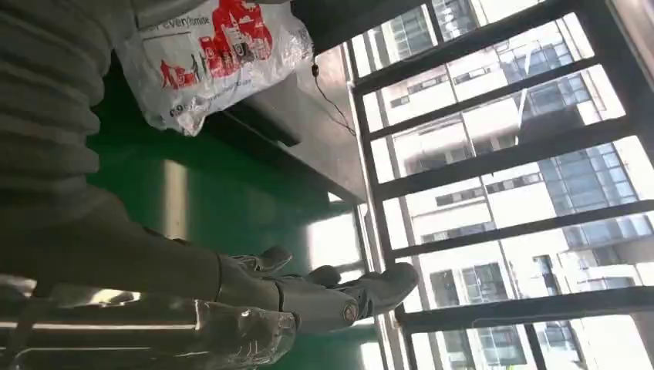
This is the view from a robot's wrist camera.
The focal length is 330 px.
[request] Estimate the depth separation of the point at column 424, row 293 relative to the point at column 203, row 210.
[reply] ~2.64 m
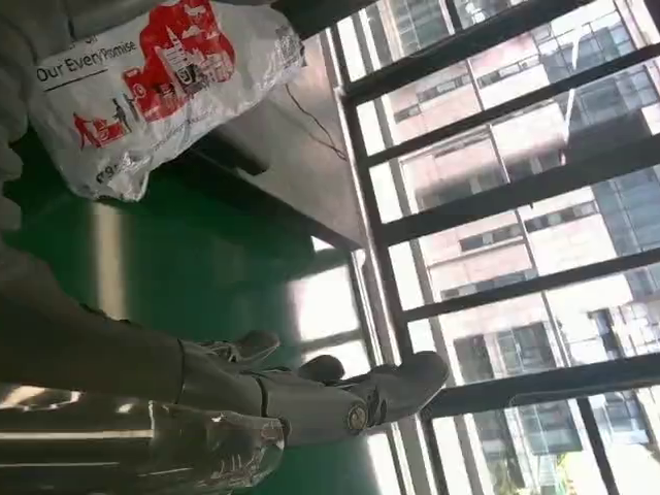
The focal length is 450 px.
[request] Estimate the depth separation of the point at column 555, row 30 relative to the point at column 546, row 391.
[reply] ~0.53 m
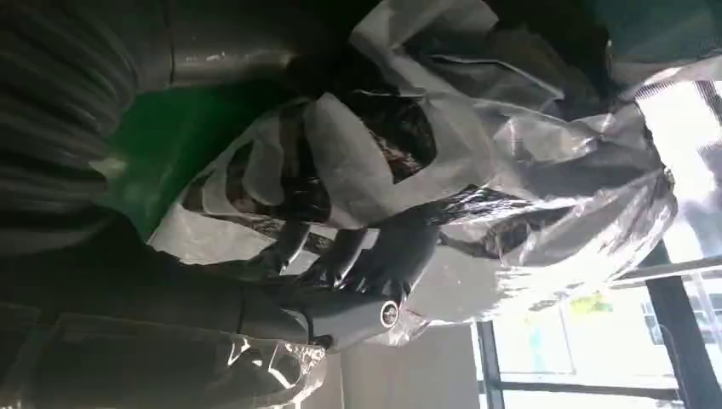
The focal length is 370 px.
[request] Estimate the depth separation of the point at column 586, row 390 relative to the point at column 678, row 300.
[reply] ~0.39 m
